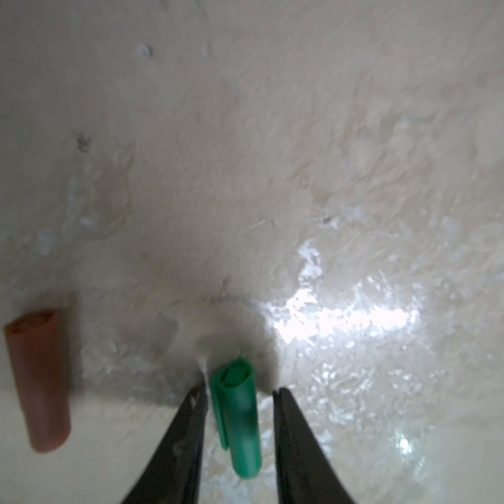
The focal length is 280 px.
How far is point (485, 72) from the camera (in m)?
0.07
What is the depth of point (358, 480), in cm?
12.3
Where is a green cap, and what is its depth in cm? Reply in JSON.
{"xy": [234, 379], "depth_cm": 8.8}
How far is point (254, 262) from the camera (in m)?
0.08
